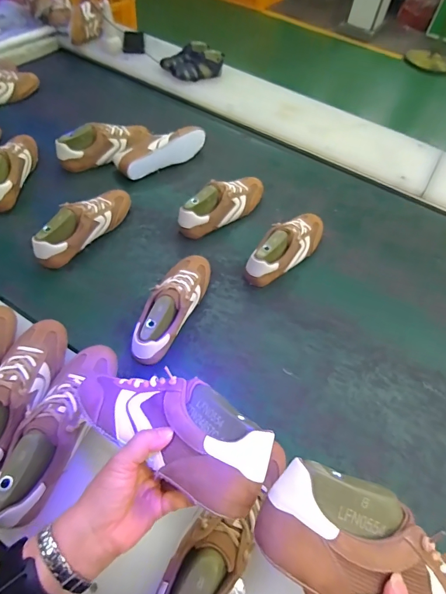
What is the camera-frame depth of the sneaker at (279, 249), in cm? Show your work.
Edges: (244, 274), (321, 219)
True span across the view ≈ 21.2 cm
Apparent span = √((321 − 244)² + (274 − 219)²) = 95 px
Focal length ≈ 370 px
Depth = focal length × true span ÷ apparent span = 370 × 21.2 ÷ 95 = 82.6 cm
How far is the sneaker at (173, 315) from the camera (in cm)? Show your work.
Edges: (202, 257), (134, 359)
True span across the view ≈ 23.3 cm
Apparent span = √((202 − 134)² + (359 − 257)²) = 123 px
Depth = focal length × true span ÷ apparent span = 370 × 23.3 ÷ 123 = 70.1 cm
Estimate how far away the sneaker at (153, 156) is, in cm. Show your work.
Edges: (115, 166), (205, 132)
True span across the view ≈ 25.5 cm
Apparent span = √((205 − 115)² + (166 − 132)²) = 96 px
Depth = focal length × true span ÷ apparent span = 370 × 25.5 ÷ 96 = 98.3 cm
